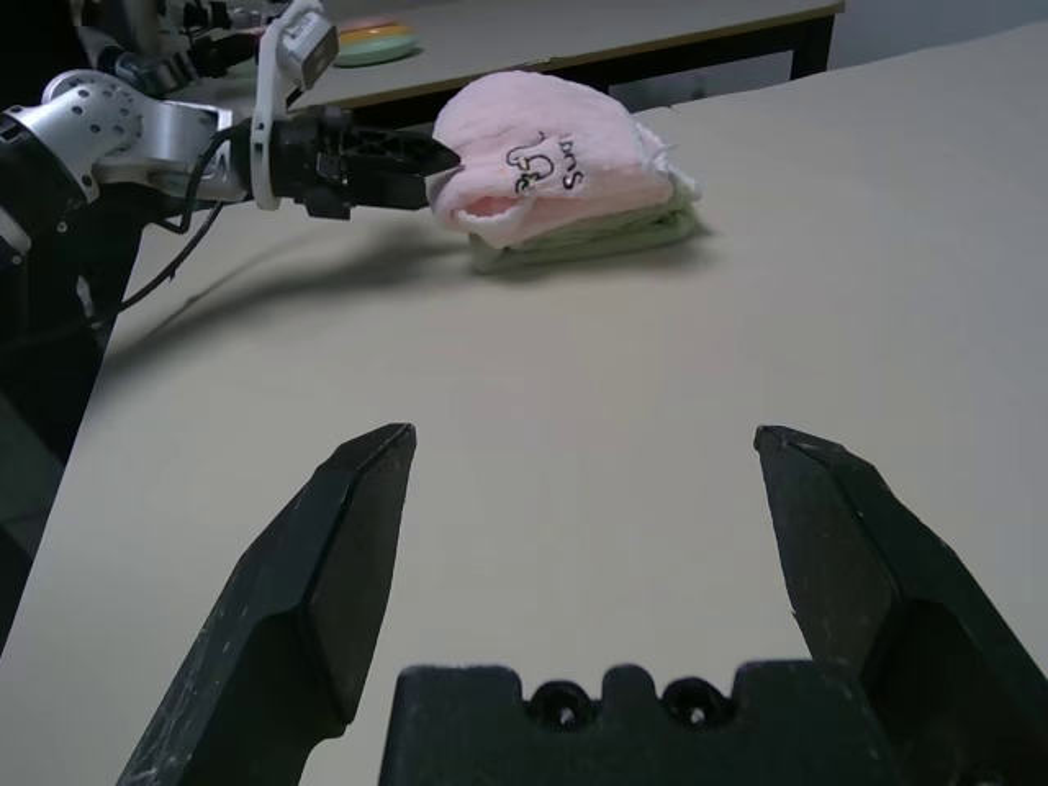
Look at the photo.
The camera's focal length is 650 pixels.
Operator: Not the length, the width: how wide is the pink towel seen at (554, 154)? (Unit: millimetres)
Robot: 147 millimetres.
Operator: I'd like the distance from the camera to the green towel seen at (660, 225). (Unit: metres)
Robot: 0.487 metres.
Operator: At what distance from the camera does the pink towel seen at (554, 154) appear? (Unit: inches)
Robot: 16.9 inches.
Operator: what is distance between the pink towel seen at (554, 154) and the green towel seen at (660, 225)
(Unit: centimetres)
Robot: 10.7 centimetres.
